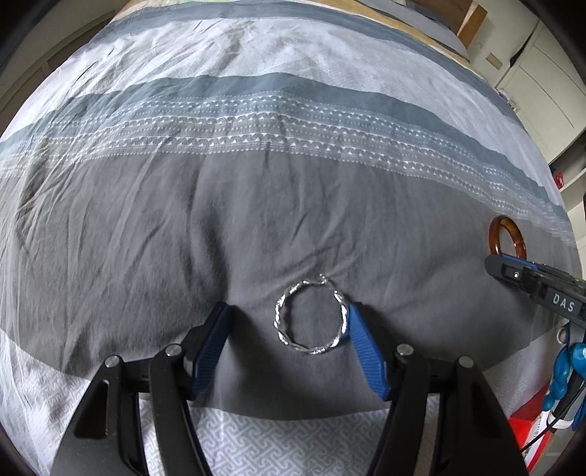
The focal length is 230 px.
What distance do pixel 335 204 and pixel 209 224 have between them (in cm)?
7.1

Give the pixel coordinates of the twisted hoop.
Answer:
(310, 316)

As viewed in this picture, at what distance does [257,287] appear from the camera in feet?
0.345

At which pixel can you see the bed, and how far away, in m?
[146, 238], 0.104 m

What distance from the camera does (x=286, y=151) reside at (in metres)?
0.134

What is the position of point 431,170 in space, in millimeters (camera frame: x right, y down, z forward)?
(118, -64, 153)

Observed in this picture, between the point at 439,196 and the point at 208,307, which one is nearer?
the point at 208,307

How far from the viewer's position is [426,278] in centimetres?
11.9

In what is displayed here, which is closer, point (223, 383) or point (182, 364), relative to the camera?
point (182, 364)

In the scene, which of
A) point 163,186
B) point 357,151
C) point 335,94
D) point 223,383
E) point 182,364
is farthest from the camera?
point 335,94

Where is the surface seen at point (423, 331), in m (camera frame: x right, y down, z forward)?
(0.078, 0.049, 0.108)

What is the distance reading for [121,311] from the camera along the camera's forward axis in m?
0.090

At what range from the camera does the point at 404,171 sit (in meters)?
0.146

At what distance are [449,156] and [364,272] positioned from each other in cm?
16.6

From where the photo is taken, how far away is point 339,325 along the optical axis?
0.104 m

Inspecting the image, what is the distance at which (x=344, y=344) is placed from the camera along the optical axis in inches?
3.99

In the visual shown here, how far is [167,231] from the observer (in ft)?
0.352

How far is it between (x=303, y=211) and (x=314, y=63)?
20.0cm

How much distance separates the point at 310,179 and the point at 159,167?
96 mm
